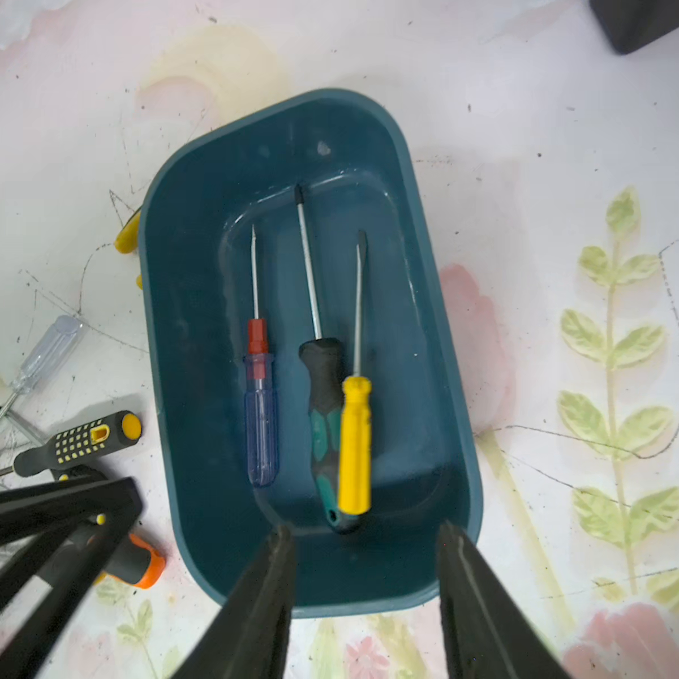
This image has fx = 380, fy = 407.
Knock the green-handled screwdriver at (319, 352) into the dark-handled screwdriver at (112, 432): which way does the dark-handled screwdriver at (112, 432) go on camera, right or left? Left
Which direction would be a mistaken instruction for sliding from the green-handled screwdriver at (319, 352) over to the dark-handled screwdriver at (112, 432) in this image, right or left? Right
